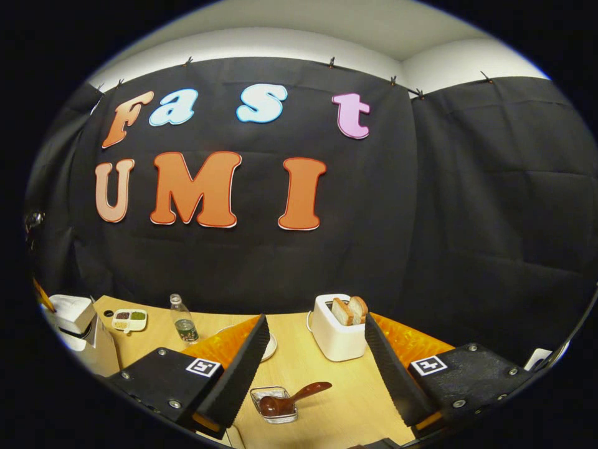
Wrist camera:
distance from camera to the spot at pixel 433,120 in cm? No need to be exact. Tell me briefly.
73 cm.
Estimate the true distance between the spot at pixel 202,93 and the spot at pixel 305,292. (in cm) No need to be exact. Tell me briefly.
Best guess: 109 cm.
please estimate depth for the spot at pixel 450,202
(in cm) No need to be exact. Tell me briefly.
About 66 cm from the camera.
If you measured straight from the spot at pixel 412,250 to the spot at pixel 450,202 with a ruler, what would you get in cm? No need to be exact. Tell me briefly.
roughly 32 cm
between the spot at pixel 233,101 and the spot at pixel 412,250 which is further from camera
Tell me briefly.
The spot at pixel 412,250.
